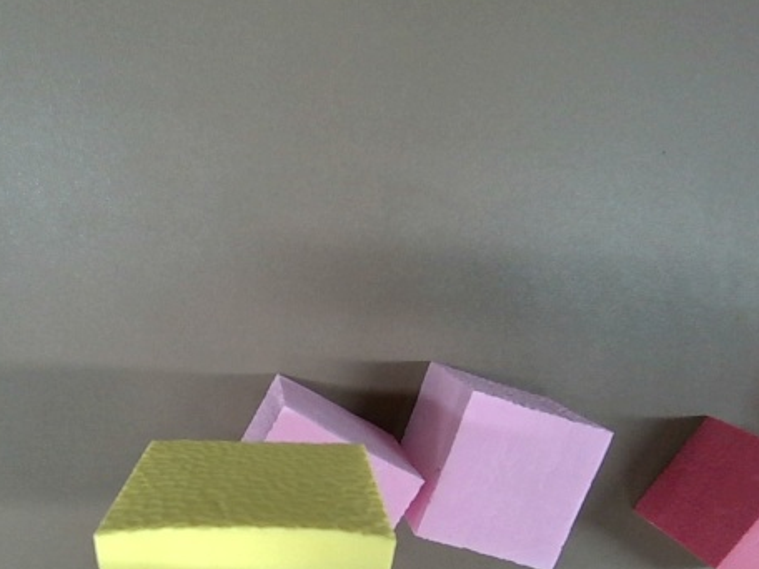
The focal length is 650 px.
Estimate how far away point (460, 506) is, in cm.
25.2
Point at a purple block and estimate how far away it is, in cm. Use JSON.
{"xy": [508, 460], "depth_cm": 25.0}
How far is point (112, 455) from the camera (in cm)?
30.3
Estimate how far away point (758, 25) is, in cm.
27.7
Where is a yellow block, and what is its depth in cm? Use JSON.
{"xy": [245, 551], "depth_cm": 12.8}
